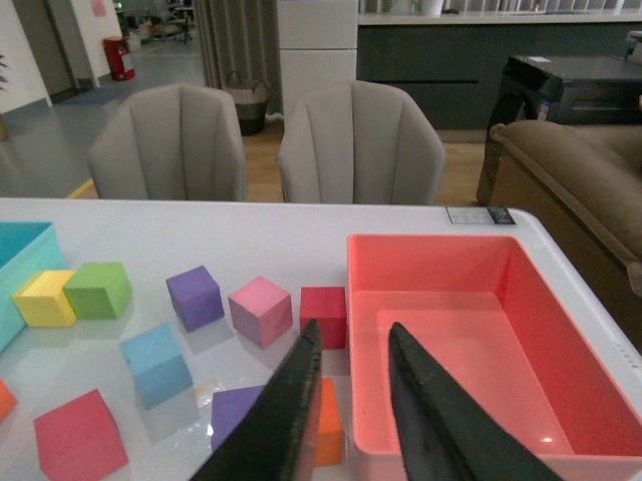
Pushing the yellow cube at (41, 301) over toward the pale-blue block at (152, 353): right or left, camera view?
right
If something struck the yellow cube at (41, 301) on its right as seen in the photo, would the yellow cube at (41, 301) move toward the edge or the middle of the frame?
the edge
Sweeping your eyes across from the left edge, would the pale-blue block at (152, 353) be seen before or after the midpoint?
before
Rotate this picture by 180°. Which side is the orange block at (331, 430) on relative to the green cube at (98, 290), left or right?
left
If air were blown at the green cube at (98, 290) from the outside inward toward the photo's middle, which way would the green cube at (98, 290) be pushed, left or right?
right
